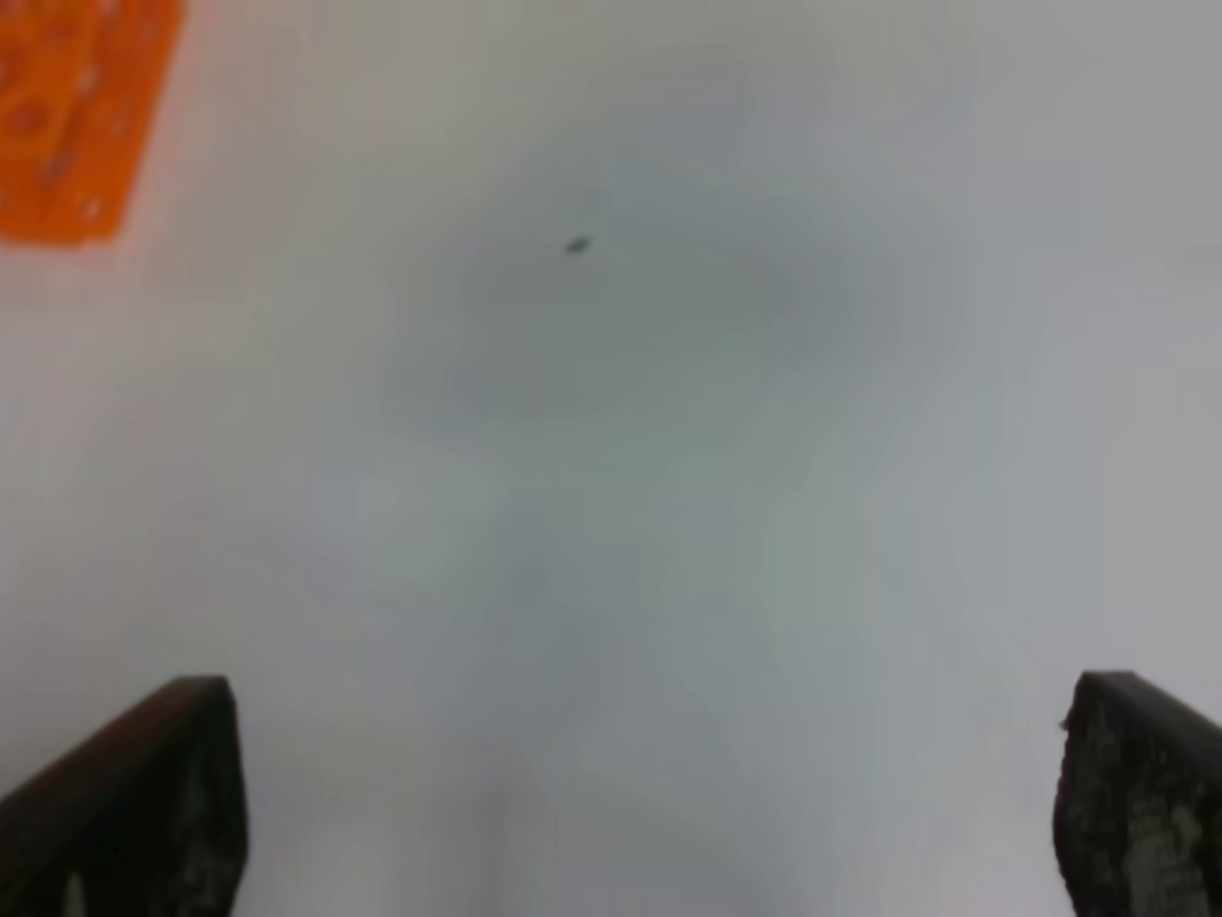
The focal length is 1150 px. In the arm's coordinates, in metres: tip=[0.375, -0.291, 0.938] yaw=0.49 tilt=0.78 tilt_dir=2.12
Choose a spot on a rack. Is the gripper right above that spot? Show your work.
Rack: at (67, 113)
Going straight down, the gripper lands at: (665, 868)
Offset right in the picture ~ -0.181 m
Offset up in the picture ~ 0.221 m
Picture right, in the arm's axes = (cos(yaw), sin(yaw)) = (cos(0.49), sin(0.49)) = (0.882, 0.471)
Picture up, in the arm's axes = (-sin(yaw), cos(yaw)) = (-0.471, 0.882)
Move = offset right * picture right + offset up * picture up = -0.181 * (0.882, 0.471) + 0.221 * (-0.471, 0.882) = (-0.264, 0.110) m
New position = tip + move = (0.375, -0.291) + (-0.264, 0.110) = (0.111, -0.181) m
Distance to move = sqrt((-0.264)**2 + 0.110**2) = 0.286 m
Lined up (within 0.02 m)? 0.286 >= 0.02, so no
